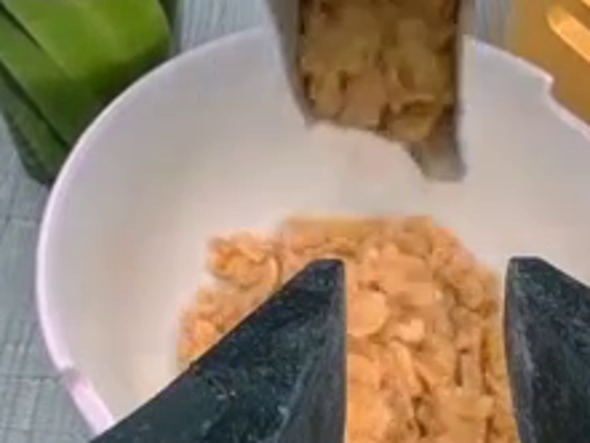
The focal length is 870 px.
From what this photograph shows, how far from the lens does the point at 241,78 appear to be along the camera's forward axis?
0.965ft

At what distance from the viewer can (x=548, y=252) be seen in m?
0.298

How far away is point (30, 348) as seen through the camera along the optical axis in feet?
1.037

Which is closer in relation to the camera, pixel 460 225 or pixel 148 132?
pixel 148 132

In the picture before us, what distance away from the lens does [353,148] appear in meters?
0.318

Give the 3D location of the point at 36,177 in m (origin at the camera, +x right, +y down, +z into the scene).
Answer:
(-0.104, -0.018, 0.356)

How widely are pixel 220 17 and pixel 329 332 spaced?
36.4 cm

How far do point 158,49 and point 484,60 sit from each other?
115 millimetres

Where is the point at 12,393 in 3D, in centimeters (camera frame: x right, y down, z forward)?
(-9.5, 5.8, 30.5)

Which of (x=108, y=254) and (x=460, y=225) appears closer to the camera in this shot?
(x=108, y=254)

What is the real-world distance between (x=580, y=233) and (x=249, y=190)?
117 mm

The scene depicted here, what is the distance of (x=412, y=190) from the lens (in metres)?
0.322

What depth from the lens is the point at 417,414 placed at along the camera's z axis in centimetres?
26.7

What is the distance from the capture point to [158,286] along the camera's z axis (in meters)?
0.289

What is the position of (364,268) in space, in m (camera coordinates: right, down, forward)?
(0.025, 0.016, 0.304)

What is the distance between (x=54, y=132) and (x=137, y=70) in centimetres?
3.9

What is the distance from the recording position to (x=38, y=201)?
0.357 meters

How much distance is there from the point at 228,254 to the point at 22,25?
0.101 meters

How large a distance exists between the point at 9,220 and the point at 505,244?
19.4 cm

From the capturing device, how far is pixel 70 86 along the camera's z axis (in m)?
0.297
